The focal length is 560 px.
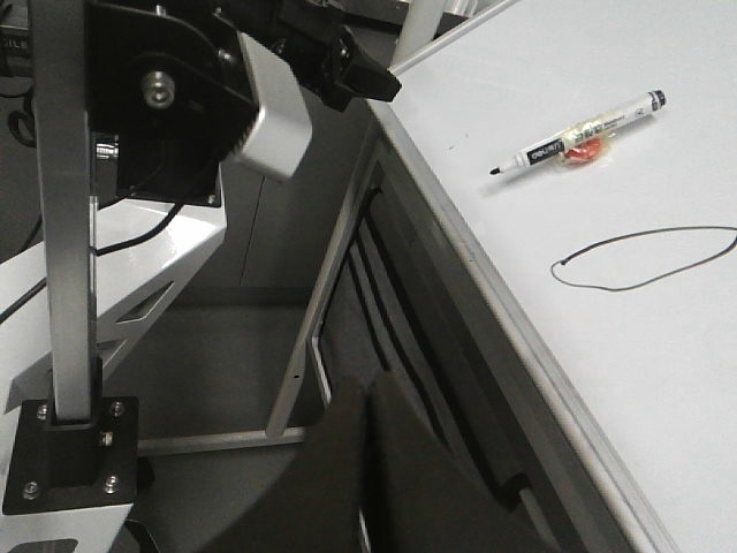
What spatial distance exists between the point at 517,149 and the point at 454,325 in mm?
164

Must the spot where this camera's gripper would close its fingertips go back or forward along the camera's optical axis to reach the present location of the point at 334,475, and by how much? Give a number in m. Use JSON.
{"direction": "back", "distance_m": 0.040}

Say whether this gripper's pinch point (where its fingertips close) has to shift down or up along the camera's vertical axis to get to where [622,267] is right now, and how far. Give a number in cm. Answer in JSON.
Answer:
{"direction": "up", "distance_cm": 2.9}

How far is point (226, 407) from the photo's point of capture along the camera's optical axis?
127.7 centimetres

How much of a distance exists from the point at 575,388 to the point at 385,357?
12.52 inches

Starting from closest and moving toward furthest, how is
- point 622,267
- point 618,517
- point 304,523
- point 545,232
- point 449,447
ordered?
point 304,523 < point 618,517 < point 622,267 < point 545,232 < point 449,447

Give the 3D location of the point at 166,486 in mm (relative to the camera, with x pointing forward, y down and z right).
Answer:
(1106, 433, -402)

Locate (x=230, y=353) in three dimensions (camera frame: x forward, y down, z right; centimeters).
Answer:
(139.1, 21.9, -35.0)

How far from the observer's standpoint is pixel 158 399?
1.254 metres

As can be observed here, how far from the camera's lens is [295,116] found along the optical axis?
0.652 ft

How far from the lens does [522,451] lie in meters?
0.398

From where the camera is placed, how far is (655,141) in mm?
431

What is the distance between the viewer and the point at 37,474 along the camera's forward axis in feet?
1.066

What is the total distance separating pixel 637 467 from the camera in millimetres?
310

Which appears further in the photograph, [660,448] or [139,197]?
[139,197]

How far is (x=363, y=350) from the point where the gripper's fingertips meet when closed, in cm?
60.4

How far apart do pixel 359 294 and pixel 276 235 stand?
0.672m

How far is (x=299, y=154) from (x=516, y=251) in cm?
26.7

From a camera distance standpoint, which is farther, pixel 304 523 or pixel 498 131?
pixel 498 131

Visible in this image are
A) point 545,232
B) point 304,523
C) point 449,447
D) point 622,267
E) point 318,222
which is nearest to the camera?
point 304,523

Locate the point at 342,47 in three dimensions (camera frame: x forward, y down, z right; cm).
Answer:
(47.0, -17.9, -2.5)

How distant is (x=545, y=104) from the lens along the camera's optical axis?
1.687 ft

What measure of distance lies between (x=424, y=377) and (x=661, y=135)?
0.294 m

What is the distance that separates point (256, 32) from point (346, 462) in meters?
0.435

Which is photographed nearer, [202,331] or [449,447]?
[449,447]

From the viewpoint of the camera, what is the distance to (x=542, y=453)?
365 millimetres

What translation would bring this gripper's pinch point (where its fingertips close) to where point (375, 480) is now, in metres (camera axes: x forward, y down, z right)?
(-0.021, 0.005, 0.000)
